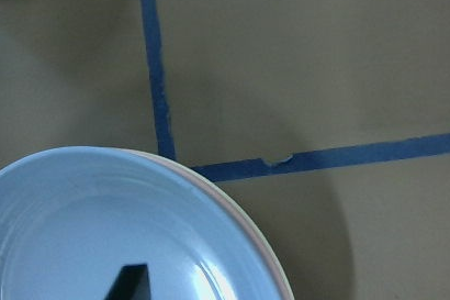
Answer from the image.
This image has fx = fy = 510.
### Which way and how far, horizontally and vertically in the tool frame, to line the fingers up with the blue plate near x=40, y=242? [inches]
5.6 to the left and 1.6 down

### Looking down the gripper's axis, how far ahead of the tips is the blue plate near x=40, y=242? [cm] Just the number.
12.9

